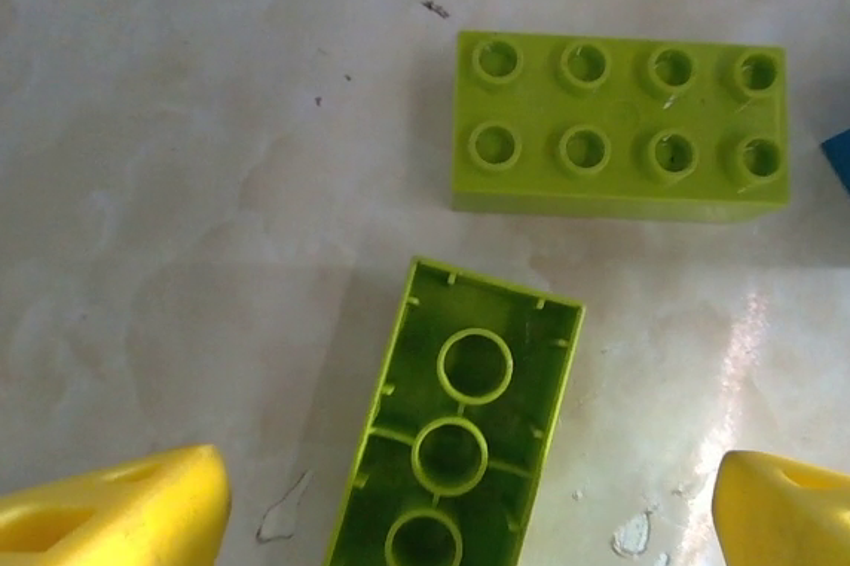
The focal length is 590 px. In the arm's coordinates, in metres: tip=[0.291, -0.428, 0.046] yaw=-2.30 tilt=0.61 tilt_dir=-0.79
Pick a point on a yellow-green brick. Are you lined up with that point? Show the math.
Yellow-green brick: pixel (580, 127)
Going straight down, the gripper lands at: (468, 470)
Offset right in the picture: about 0.019 m
Offset up in the picture: about 0.060 m
Picture right, in the arm's axes = (cos(yaw), sin(yaw)) = (cos(-2.30), sin(-2.30)) = (-0.666, -0.746)
Picture up, in the arm's axes = (-sin(yaw), cos(yaw)) = (0.746, -0.666)
Move = offset right * picture right + offset up * picture up = 0.019 * (-0.666, -0.746) + 0.060 * (0.746, -0.666) = (0.032, -0.054) m
Target = tip + move = (0.291, -0.428) + (0.032, -0.054) = (0.323, -0.482) m
Distance to move = sqrt(0.032^2 + (-0.054)^2) = 0.063 m
Lined up (within 0.02 m)? 0.063 >= 0.02, so no
